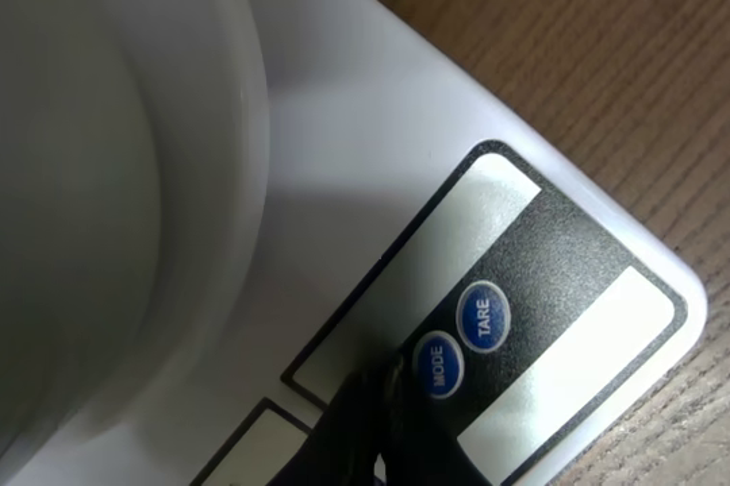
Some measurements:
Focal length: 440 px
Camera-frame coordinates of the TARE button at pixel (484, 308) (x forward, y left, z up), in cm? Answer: (9.0, -2.0, -1.3)
